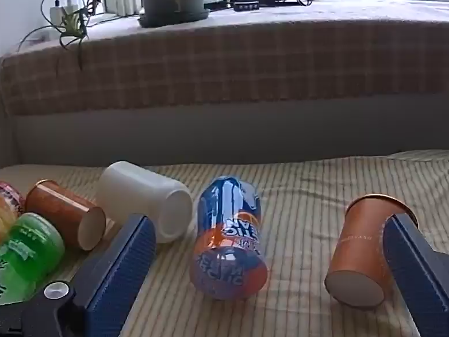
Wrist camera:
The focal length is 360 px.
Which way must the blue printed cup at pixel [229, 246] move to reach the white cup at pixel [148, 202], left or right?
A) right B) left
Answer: B) left
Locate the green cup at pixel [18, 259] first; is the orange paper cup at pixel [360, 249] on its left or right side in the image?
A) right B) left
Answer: A) right
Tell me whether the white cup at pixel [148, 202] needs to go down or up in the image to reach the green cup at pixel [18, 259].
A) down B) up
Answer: A) down
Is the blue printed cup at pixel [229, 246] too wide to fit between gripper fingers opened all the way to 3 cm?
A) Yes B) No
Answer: A) Yes
